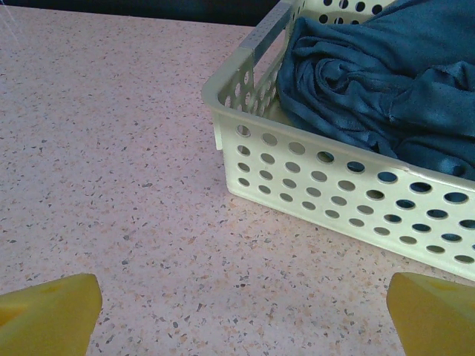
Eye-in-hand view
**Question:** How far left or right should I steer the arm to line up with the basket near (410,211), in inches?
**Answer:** The side-to-side move that centers the gripper on the basket near (410,211) is 3.5 in to the right.

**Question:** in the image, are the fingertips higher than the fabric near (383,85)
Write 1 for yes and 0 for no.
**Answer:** 0.

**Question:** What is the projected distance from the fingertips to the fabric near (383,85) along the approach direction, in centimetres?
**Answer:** Projected onto the approach axis, the distance from the fingertips to the fabric near (383,85) comes to 16.0 cm.

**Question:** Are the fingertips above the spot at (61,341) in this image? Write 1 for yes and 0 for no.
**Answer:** 1.

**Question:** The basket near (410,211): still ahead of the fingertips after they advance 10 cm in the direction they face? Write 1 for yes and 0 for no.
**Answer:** 0

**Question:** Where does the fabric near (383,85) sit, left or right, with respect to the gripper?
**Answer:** To reach the fabric near (383,85), the hand has to go right.

